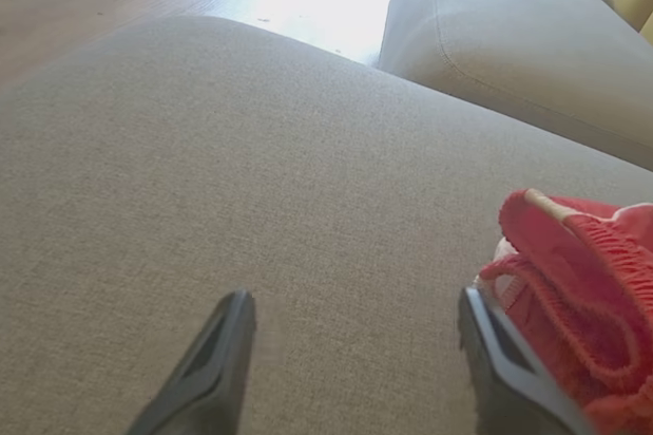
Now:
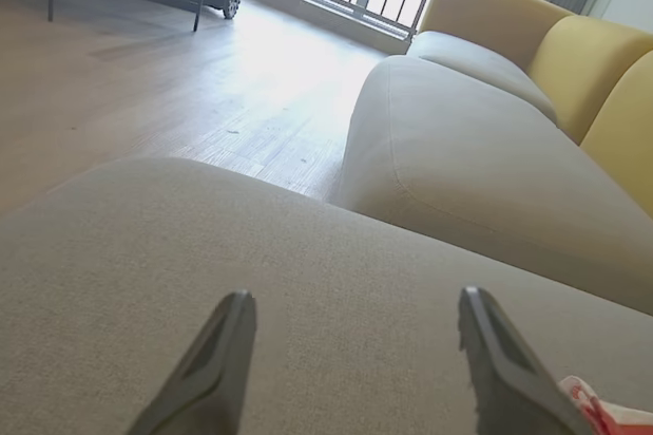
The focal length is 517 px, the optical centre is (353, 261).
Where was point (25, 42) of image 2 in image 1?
out of view
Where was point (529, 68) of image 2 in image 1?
out of view
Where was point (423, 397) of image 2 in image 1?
[482, 243]
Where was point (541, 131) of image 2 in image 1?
[599, 13]
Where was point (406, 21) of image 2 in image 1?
out of view
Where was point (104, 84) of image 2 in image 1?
out of view
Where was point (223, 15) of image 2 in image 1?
out of view
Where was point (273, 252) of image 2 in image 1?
[321, 103]
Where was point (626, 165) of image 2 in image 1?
out of view
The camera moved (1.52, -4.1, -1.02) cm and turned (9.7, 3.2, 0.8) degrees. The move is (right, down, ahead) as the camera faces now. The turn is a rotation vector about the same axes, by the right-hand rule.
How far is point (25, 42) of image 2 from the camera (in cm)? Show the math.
Same point in image 1: out of view, so can't triangulate
Estimated depth: about 158.1 cm
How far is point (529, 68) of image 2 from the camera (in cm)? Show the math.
Same point in image 1: out of view, so can't triangulate
Estimated depth: about 274.3 cm
